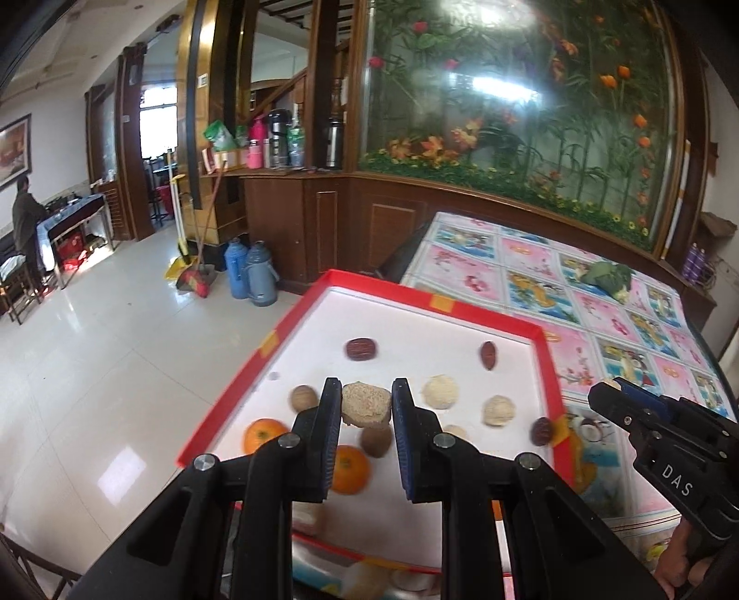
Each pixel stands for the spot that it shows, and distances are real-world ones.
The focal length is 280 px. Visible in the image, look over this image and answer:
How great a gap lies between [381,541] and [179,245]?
240.2cm

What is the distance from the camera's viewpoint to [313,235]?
152.2 cm

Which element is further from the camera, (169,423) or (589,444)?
(169,423)

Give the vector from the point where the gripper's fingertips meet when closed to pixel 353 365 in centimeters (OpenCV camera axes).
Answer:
(-1.1, 1.2, 12.2)

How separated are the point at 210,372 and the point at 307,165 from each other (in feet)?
3.927

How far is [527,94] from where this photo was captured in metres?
0.901

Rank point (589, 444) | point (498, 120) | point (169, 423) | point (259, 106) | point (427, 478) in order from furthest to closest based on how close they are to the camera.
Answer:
point (259, 106) > point (498, 120) > point (169, 423) > point (589, 444) > point (427, 478)

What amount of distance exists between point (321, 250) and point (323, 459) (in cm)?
158.3

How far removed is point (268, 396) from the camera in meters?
0.213

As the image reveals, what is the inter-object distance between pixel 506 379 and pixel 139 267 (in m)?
2.914

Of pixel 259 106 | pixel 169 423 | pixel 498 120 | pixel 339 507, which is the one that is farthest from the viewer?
pixel 259 106

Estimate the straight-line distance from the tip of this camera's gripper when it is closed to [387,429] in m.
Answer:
0.072

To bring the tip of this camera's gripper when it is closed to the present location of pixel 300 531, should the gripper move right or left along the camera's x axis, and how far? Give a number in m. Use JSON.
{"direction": "left", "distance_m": 0.037}

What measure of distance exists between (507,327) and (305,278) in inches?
57.45

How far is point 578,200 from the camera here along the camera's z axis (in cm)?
108.1

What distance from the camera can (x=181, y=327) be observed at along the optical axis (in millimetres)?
1423

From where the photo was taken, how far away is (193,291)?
172.2 centimetres

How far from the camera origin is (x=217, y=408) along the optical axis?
0.172m

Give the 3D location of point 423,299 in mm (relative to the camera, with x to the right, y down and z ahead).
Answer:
(64, -15, 317)

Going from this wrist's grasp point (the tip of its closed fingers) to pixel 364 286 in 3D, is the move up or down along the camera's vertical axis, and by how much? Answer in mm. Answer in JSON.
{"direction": "up", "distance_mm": 65}

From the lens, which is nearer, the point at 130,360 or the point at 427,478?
the point at 427,478

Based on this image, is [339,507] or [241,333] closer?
[339,507]

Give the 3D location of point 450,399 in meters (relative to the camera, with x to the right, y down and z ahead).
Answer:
(0.067, 0.070, 0.215)

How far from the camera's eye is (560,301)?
40.3 cm

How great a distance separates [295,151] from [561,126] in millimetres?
1461

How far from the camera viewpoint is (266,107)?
58.92 inches

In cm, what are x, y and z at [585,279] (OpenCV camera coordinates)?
(46.2, -7.0, 46.8)
